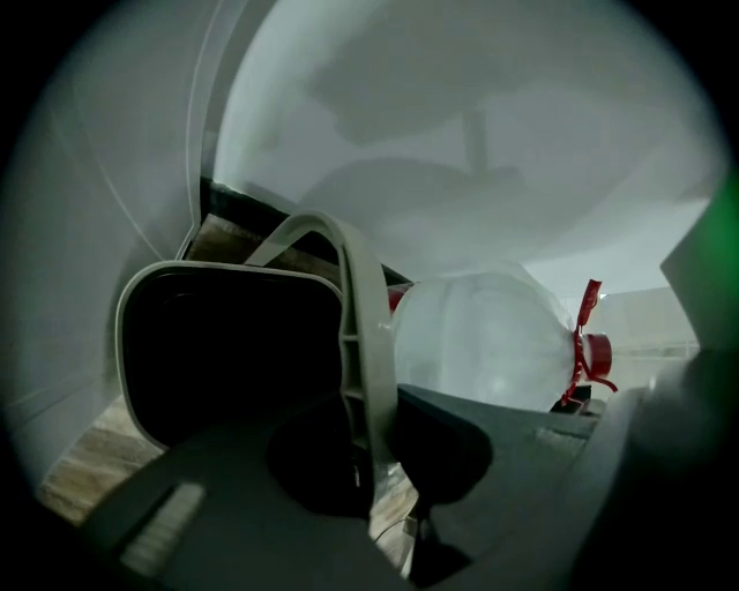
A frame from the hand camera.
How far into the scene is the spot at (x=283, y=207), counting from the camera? Roughly 24.8 centimetres from the viewpoint.
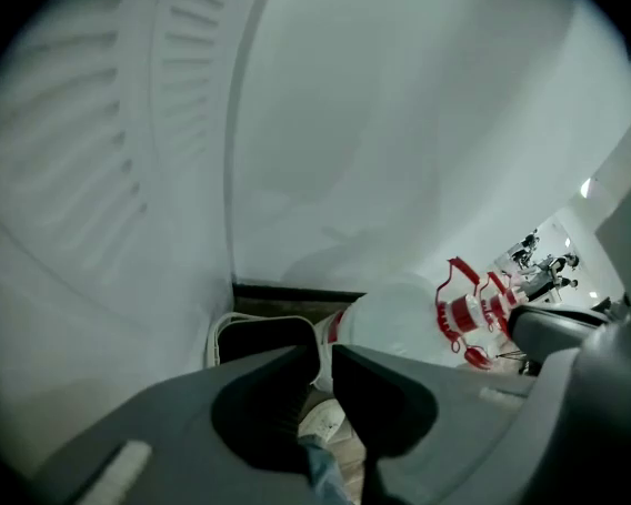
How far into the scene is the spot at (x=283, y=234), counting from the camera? Roughly 33.2 centimetres from the viewpoint.
